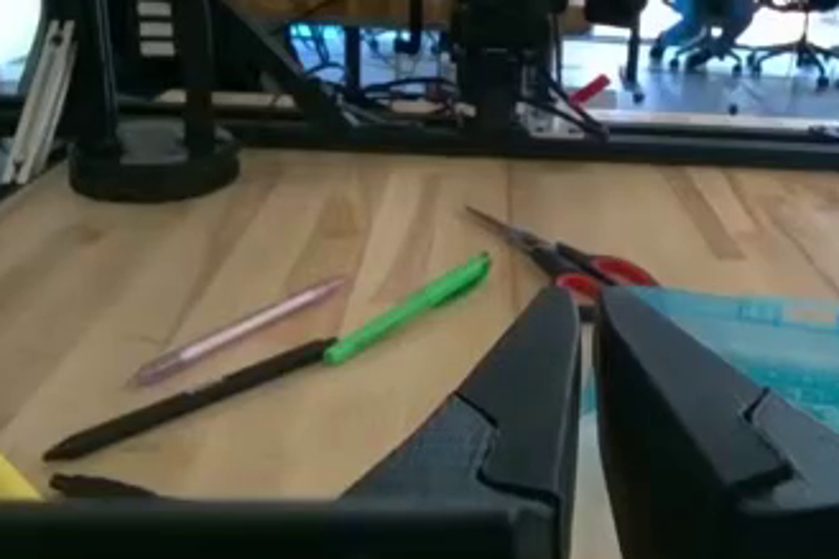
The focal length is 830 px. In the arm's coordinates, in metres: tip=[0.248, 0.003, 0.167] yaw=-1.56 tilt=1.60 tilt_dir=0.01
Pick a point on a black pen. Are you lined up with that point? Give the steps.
Black pen: at (258, 373)
Spot straight below the gripper: below the picture
Error right in the picture ~ -0.139 m
Error up in the picture ~ 0.259 m
Picture right, in the arm's axes = (cos(yaw), sin(yaw)) = (cos(-1.56), sin(-1.56)) = (0.011, -1.000)
Picture up, in the arm's axes = (-sin(yaw), cos(yaw)) = (1.000, 0.011)
Move = error right * picture right + error up * picture up = -0.139 * (0.011, -1.000) + 0.259 * (1.000, 0.011) = (0.257, 0.142) m
Goal = tip + move = (0.248, 0.003) + (0.257, 0.142) = (0.505, 0.145) m
Distance to move = sqrt(0.257**2 + 0.142**2) = 0.294 m
Lined up (within 0.02 m)? 0.294 >= 0.02, so no
